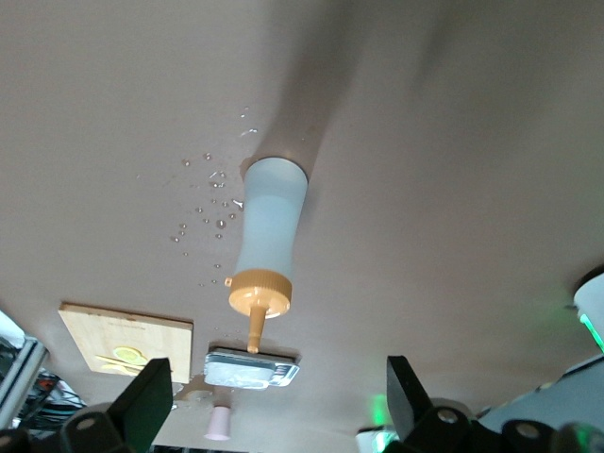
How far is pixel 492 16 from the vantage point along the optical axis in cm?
28.0

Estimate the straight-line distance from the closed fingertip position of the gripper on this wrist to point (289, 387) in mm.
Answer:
908

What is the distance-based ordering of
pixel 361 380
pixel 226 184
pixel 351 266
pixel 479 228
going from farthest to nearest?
pixel 361 380
pixel 351 266
pixel 479 228
pixel 226 184

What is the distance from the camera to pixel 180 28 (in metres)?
0.296

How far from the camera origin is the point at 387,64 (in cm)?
31.2

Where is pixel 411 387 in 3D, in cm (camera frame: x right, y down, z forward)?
(3.6, 5.3, 12.0)

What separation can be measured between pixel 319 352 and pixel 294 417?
1.910 ft

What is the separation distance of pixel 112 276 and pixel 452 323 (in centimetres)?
59.5

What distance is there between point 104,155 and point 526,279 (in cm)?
59.7

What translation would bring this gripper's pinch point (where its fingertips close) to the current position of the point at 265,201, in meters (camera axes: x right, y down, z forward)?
(-0.027, -0.086, 0.195)

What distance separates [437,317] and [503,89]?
1.436ft

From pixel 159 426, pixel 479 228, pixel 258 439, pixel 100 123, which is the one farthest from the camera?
pixel 258 439

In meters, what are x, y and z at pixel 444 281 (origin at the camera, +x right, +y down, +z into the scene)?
(0.216, 0.083, 0.562)

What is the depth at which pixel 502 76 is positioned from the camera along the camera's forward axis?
0.315 meters

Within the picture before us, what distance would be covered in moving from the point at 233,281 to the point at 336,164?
17.0 cm

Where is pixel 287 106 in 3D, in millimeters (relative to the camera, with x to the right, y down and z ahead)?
(-16, -116, 346)

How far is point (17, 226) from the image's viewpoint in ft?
1.648

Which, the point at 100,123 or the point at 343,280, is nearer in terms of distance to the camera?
the point at 100,123

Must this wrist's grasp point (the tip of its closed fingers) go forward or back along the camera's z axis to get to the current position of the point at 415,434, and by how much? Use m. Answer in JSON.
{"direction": "back", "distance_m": 0.068}

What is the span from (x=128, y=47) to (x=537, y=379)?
1.041 meters

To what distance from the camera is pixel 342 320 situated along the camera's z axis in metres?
0.674

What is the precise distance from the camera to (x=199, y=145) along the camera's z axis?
38.6cm

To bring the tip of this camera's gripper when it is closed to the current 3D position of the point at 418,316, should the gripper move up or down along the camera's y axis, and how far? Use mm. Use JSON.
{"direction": "down", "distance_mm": 99}

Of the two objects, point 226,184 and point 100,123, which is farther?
point 226,184

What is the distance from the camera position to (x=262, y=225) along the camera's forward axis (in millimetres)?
342

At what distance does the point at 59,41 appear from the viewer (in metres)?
0.308

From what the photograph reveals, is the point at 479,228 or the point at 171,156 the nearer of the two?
the point at 171,156
